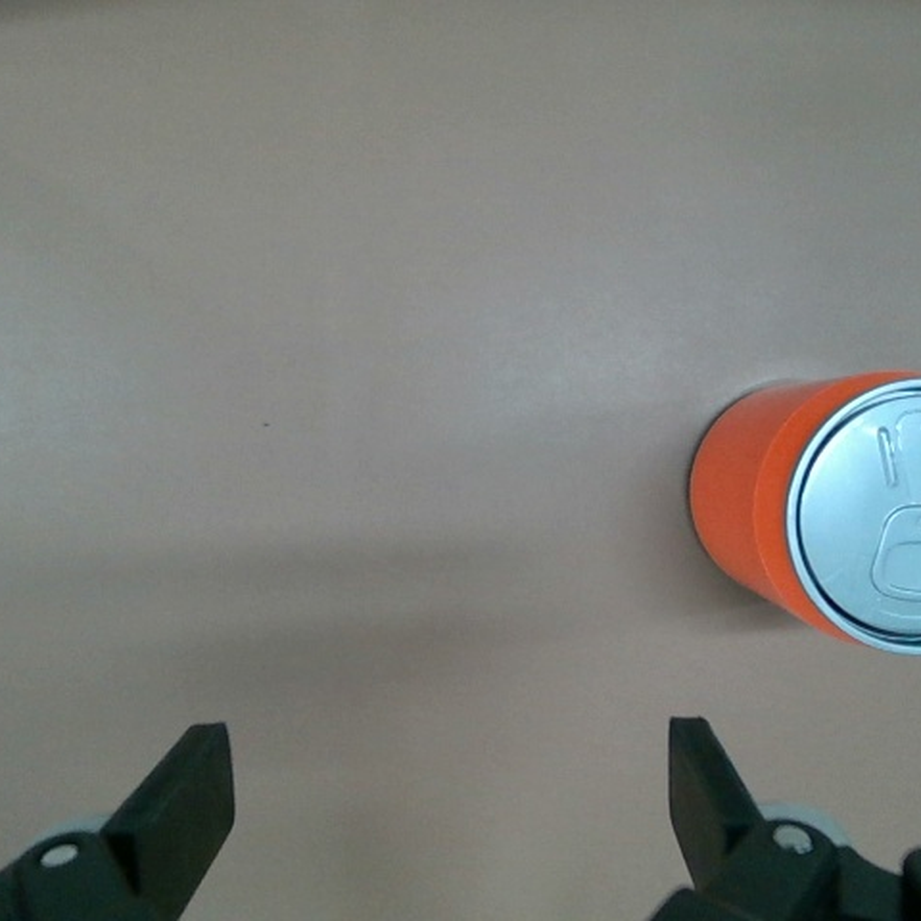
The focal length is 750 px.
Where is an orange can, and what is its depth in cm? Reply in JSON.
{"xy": [885, 503], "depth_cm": 43.8}
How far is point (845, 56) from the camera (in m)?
0.62
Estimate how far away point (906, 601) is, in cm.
44.3
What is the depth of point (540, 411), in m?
0.64
